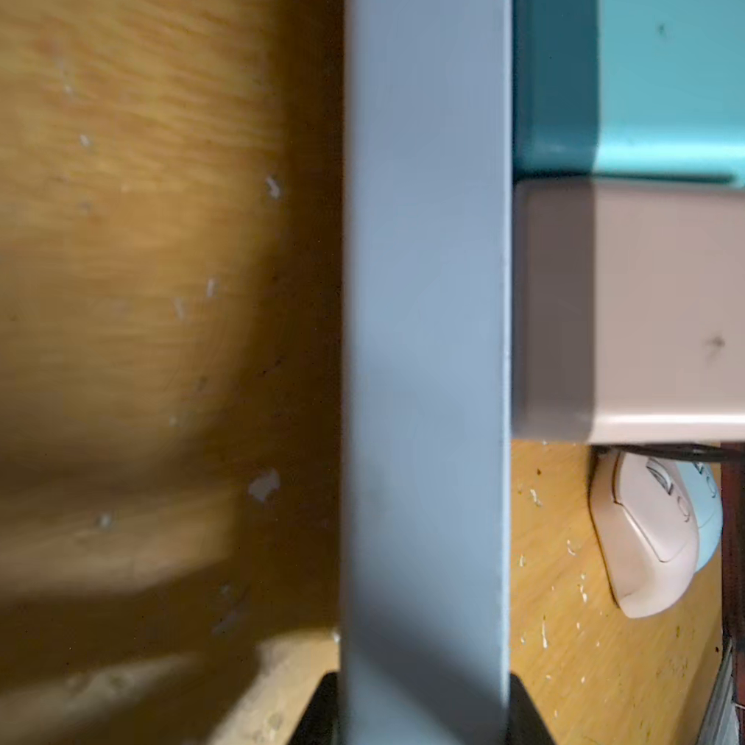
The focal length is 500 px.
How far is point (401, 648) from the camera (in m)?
0.079
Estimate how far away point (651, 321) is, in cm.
8.3
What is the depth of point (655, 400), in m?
0.082
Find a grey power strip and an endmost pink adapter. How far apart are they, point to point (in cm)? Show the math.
Grey power strip: pixel (425, 609), depth ≈ 7.9 cm
Endmost pink adapter: pixel (651, 266), depth ≈ 8.4 cm
Gap in the image plane ≈ 6.5 cm
Depth gap = 8.4 − 7.9 = 0.5 cm
Total distance = √(gap in the image plane² + depth gap²) = √(6.5² + 0.5²) = 6.5 cm
